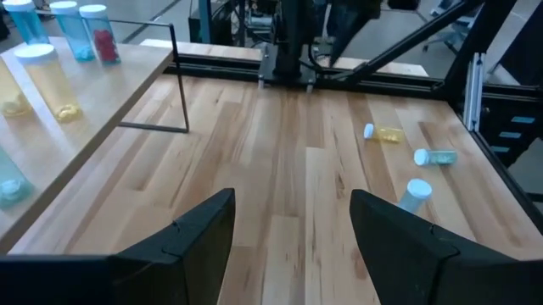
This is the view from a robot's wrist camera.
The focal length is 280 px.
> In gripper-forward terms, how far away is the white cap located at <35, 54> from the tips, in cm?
~12.7 cm
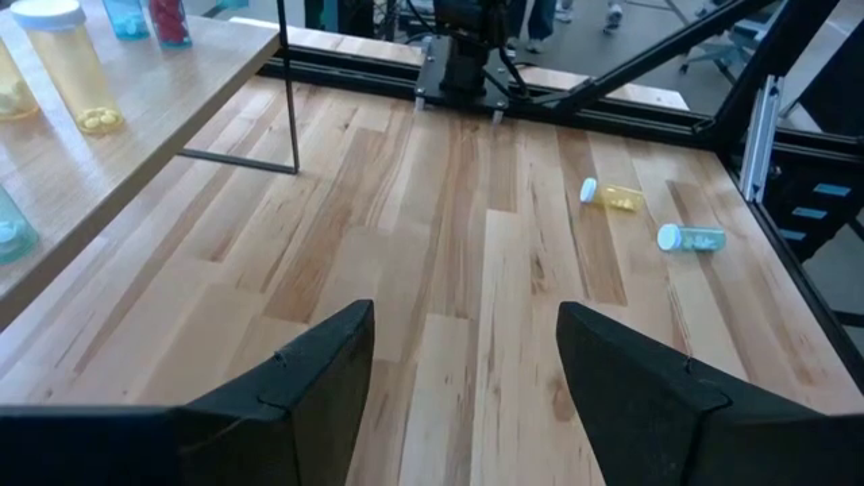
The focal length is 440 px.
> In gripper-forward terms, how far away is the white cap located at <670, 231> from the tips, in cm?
~32.2 cm
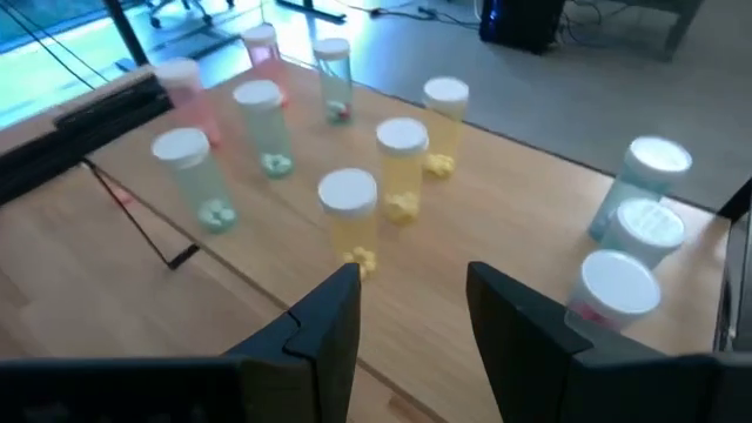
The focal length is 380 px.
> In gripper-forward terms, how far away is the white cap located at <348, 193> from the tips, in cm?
~6.5 cm
